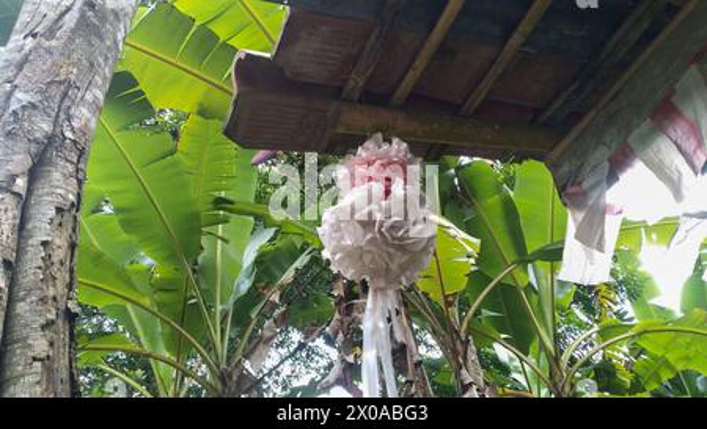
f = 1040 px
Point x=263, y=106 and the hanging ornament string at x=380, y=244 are 1.4 ft apart.
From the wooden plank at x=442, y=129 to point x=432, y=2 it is 1.1 ft.
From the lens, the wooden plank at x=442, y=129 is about 8.6 ft away.
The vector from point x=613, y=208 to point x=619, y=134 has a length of 0.8 ft.
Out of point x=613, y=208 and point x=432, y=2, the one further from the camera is point x=613, y=208.
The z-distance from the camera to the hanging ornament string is 7.8 ft.
